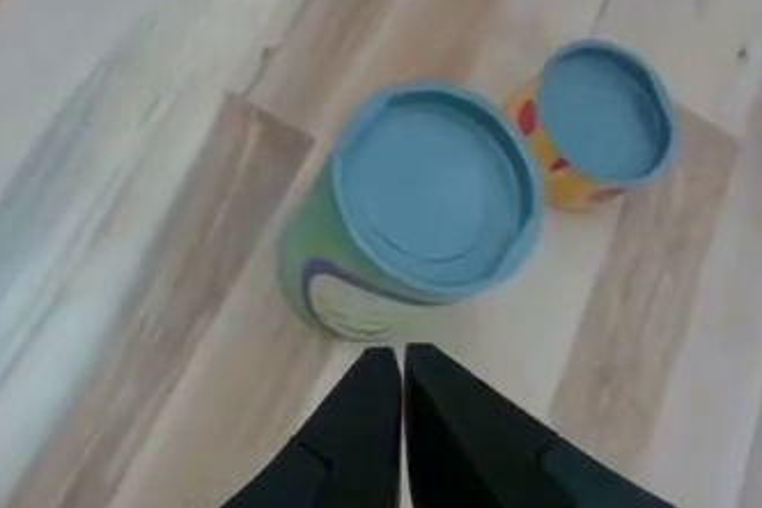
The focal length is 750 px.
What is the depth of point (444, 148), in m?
0.225
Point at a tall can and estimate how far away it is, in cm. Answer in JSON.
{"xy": [418, 219], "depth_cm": 21.8}
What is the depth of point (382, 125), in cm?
22.1
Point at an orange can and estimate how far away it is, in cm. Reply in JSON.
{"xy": [591, 113], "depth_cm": 30.6}
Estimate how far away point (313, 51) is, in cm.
31.3
